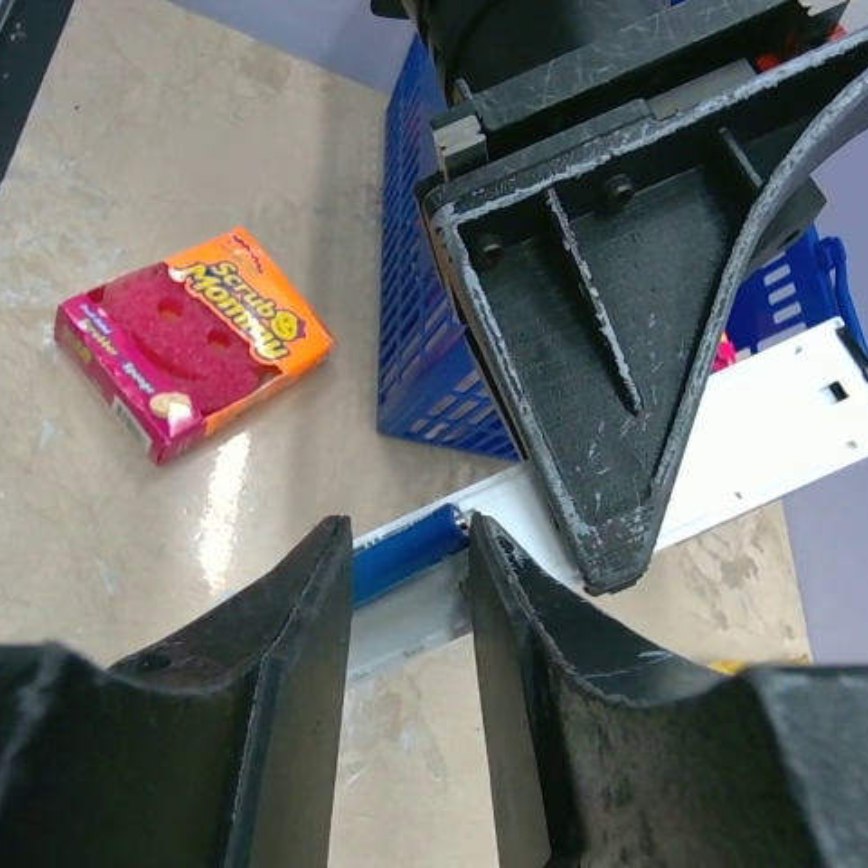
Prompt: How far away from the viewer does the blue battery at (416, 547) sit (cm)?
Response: 15.2

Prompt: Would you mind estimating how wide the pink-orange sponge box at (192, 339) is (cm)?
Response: 13.8

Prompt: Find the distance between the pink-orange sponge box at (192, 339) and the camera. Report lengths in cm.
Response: 43.5

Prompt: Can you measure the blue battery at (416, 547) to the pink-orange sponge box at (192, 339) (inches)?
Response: 12.9

